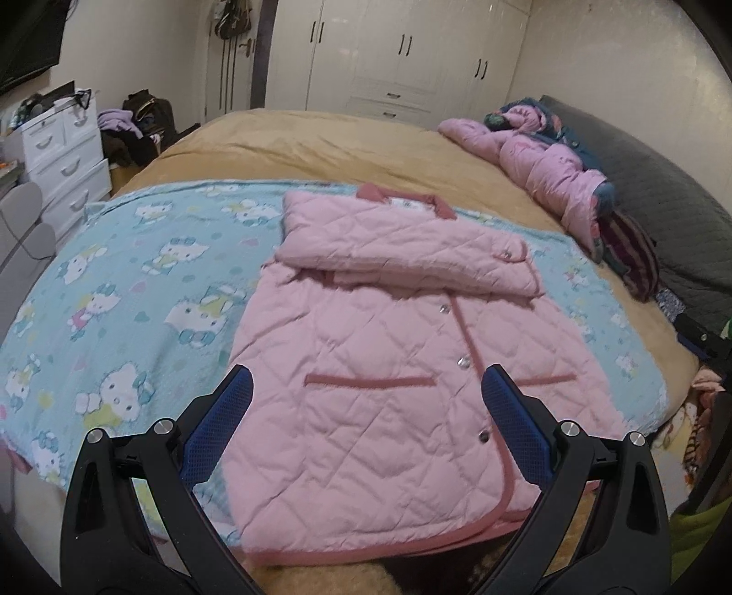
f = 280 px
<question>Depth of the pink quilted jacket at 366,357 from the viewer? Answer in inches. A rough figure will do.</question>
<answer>12 inches</answer>
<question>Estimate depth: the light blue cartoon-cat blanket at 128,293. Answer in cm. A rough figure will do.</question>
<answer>32 centimeters</answer>
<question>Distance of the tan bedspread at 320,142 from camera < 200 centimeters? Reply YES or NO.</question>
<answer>YES</answer>
